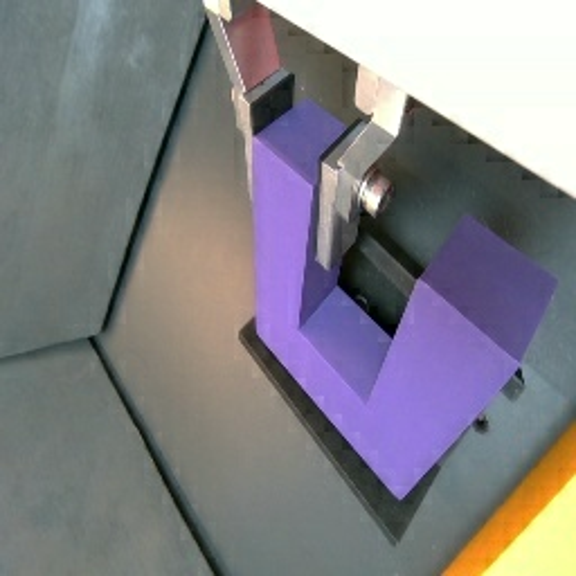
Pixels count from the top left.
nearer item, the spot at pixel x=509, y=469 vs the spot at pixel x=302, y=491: The spot at pixel x=509, y=469.
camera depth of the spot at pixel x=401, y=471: 153 mm.
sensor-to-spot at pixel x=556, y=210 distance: 163 mm.
